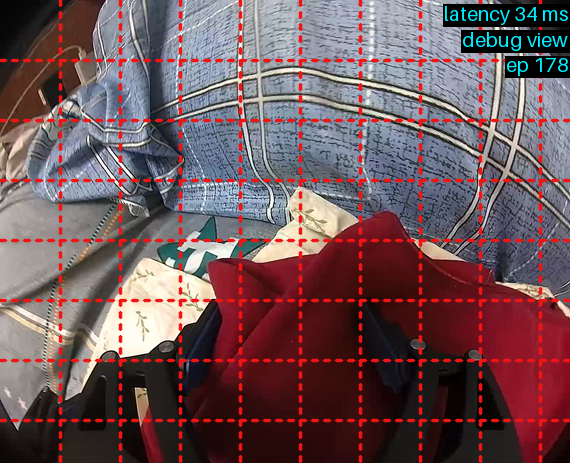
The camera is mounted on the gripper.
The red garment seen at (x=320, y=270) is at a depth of 4 in.
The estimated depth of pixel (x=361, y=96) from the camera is 3 in.
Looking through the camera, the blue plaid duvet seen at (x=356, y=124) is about 4 in away.
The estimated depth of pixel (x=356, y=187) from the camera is 5 in.
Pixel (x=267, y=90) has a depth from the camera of 4 in.
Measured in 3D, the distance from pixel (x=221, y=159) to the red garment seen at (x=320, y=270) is 5 in.
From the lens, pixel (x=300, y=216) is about 6 in away.
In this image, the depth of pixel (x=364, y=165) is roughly 4 in.
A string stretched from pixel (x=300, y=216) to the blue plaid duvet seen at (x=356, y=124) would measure 3 in.
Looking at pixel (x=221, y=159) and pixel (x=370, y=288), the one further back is pixel (x=221, y=159).
